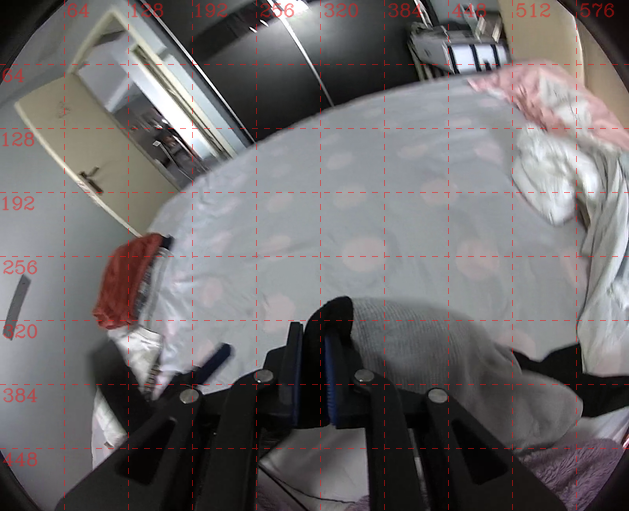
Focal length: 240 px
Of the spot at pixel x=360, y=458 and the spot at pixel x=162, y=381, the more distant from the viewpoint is the spot at pixel x=162, y=381.
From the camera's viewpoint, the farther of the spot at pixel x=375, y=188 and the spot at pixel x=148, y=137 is the spot at pixel x=148, y=137.
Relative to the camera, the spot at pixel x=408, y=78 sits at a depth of 109.8 cm.
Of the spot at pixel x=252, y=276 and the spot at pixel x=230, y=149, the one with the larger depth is the spot at pixel x=230, y=149.
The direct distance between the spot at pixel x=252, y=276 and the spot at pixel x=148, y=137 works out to 367.9 cm.
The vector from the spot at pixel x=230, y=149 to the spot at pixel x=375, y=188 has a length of 143.9 cm.
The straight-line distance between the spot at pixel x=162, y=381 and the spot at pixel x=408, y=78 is 186.0 cm.
